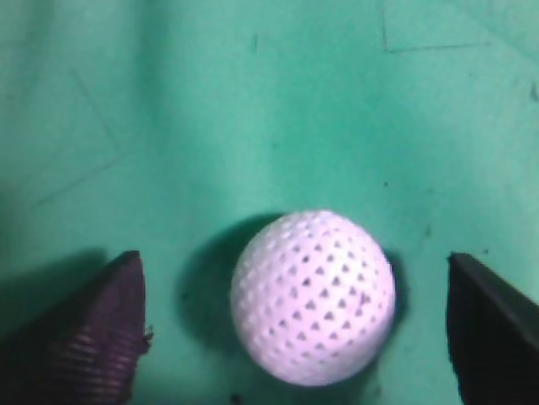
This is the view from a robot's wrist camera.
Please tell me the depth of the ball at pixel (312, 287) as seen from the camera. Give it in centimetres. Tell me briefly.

Somewhere near 11.4 centimetres.

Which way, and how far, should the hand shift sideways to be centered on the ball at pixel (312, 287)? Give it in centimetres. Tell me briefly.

Close to 0.5 centimetres right.

